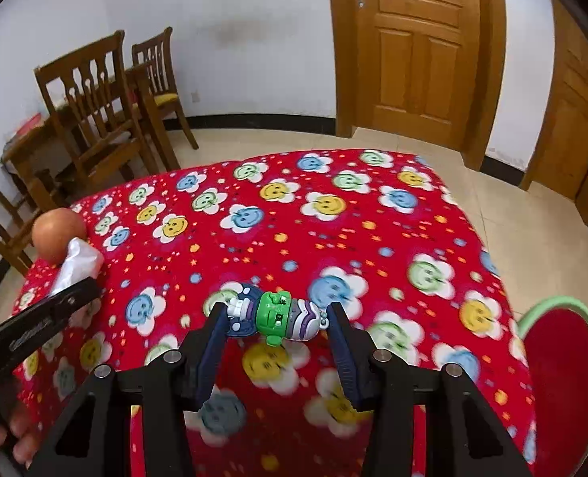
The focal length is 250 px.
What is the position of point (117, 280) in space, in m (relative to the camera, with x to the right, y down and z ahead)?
(-0.159, 0.037, 0.179)

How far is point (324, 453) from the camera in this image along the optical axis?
92mm

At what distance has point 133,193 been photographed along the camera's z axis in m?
0.269

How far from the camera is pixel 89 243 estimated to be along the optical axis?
0.222 meters

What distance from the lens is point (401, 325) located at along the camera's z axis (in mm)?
139

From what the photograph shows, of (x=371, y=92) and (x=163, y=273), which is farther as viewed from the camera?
(x=371, y=92)

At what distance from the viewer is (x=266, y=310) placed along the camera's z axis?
0.345ft

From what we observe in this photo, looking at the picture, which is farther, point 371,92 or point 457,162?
point 371,92

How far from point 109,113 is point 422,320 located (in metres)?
1.157

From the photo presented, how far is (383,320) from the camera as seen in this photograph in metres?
0.143

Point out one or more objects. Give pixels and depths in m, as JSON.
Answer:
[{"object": "door", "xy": [417, 55], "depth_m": 1.049}]

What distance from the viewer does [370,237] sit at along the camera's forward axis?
19.0 centimetres

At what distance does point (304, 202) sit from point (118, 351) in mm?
202

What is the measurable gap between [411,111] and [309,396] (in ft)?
5.661

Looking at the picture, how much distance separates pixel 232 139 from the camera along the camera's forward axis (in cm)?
160.8

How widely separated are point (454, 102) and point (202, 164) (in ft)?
5.457

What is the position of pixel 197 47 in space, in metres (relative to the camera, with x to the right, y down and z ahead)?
(-0.660, -1.379, 1.273)

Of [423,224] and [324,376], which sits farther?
[423,224]
